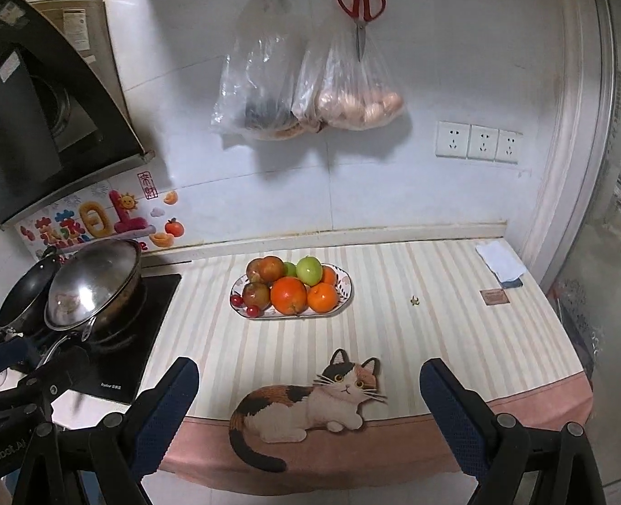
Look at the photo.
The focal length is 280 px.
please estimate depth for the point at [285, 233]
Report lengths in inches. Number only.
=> 30.4
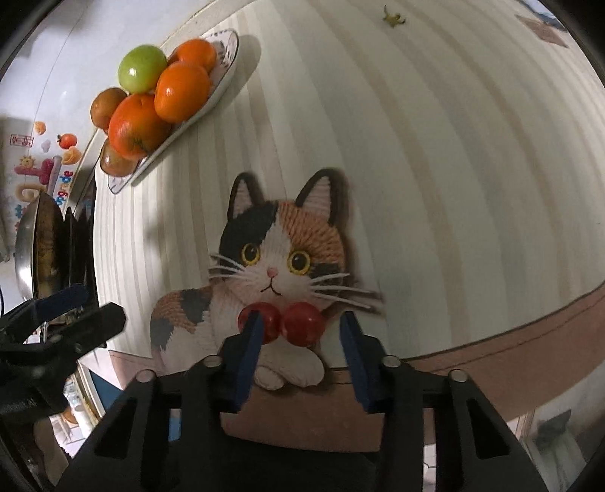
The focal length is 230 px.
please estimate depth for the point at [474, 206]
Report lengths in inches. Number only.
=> 4.1
